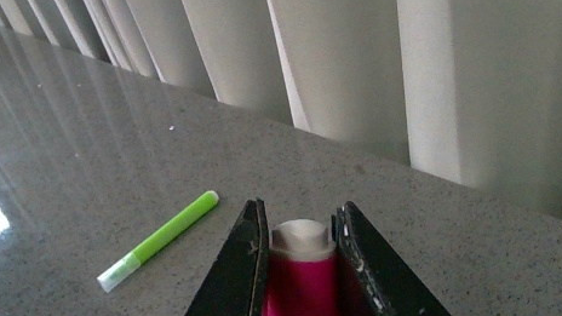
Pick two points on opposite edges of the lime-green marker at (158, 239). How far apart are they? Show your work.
Actual span ≈ 13.0 cm
Endpoints: (101, 285), (217, 193)
Span in pixels = sqrt((217 - 101)^2 + (285 - 193)^2) = 148 px
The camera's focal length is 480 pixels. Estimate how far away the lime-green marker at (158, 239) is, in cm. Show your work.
Distance = focal length * actual span / span in pixels = 480 * 13.0 / 148 = 42.2 cm
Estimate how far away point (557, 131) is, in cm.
38.6
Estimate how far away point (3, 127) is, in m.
0.735
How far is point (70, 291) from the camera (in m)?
0.417
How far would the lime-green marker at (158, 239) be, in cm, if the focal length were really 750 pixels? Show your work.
Distance = focal length * actual span / span in pixels = 750 * 13.0 / 148 = 65.9 cm
